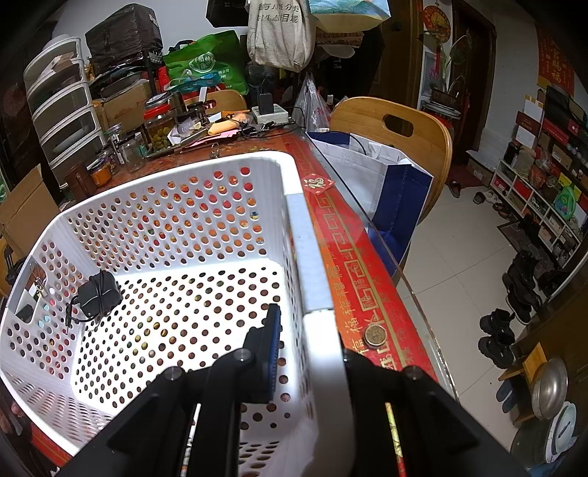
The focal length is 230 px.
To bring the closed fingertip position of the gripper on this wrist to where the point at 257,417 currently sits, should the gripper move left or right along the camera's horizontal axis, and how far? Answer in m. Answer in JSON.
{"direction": "left", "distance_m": 0.027}

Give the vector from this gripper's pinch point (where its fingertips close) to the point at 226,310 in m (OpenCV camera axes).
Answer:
(-0.063, 0.019, 0.072)

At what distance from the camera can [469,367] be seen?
0.755 metres

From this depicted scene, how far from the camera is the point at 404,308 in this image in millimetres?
210

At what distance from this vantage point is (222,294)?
0.214 metres

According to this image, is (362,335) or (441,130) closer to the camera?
(362,335)

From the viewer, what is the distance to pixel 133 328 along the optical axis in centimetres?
18.6

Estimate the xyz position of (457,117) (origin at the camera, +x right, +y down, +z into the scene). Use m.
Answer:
(1.424, -1.153, 1.287)

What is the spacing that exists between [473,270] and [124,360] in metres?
1.661

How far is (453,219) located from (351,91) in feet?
4.102

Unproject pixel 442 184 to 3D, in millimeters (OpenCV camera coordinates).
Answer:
(326, -145, 395)

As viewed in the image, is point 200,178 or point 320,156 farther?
point 320,156

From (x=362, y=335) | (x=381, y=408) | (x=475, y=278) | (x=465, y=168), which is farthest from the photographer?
(x=465, y=168)

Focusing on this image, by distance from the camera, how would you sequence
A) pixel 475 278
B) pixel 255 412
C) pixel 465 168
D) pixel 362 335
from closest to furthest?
pixel 255 412 → pixel 362 335 → pixel 475 278 → pixel 465 168

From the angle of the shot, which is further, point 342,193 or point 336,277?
point 342,193

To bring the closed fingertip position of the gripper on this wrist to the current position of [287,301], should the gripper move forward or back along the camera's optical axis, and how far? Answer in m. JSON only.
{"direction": "forward", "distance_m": 0.070}

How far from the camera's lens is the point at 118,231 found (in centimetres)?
18.9

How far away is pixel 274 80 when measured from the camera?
2.947 feet

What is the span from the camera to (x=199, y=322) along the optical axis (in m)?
0.193

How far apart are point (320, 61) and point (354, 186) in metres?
0.650

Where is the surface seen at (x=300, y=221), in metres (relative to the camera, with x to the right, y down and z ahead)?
(0.004, -0.015, 0.114)

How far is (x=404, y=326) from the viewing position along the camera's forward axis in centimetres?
19.7

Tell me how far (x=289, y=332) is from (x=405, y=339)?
11.4 centimetres

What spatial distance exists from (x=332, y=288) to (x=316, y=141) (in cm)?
41.0

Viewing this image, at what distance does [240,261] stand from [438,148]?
46.5 centimetres

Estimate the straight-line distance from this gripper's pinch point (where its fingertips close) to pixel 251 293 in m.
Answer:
0.091

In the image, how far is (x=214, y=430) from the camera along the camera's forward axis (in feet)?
0.151
